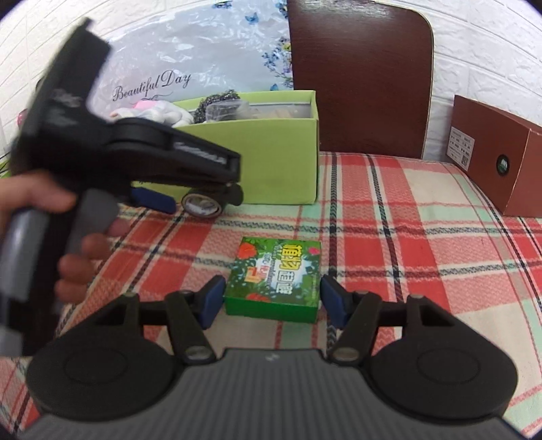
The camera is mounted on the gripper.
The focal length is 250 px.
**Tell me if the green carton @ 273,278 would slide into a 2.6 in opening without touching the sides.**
yes

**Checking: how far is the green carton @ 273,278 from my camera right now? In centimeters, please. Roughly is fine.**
13 cm

